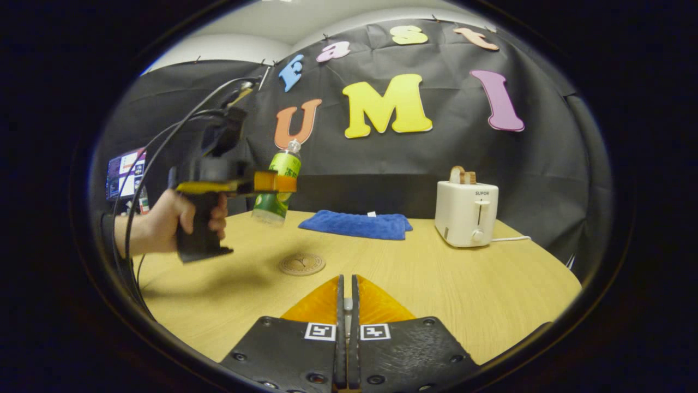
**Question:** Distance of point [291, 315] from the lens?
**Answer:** 0.076 m

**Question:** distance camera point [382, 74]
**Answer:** 0.570 m

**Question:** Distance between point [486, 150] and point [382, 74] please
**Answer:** 0.563 m

